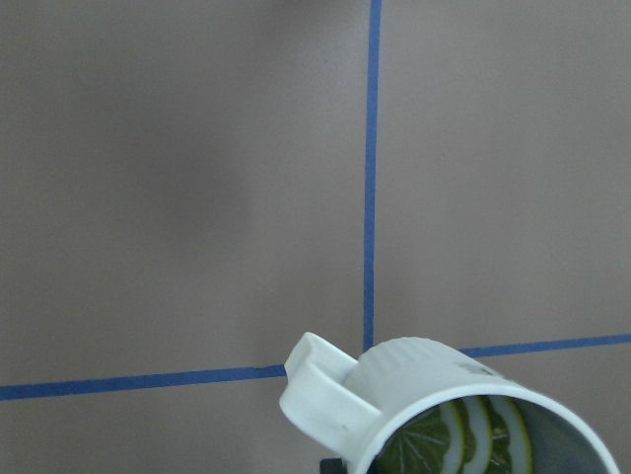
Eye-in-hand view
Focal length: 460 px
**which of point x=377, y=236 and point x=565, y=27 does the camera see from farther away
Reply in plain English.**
Point x=565, y=27.

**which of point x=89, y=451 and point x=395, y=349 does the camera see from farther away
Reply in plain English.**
Point x=89, y=451.

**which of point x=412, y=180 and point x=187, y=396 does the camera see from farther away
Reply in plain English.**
Point x=412, y=180.

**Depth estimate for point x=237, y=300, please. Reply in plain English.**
Approximately 36.0 cm.

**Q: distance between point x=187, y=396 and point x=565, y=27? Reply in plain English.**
49.5 cm

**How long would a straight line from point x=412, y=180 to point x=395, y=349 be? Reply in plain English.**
Straight line: 25.5 cm.

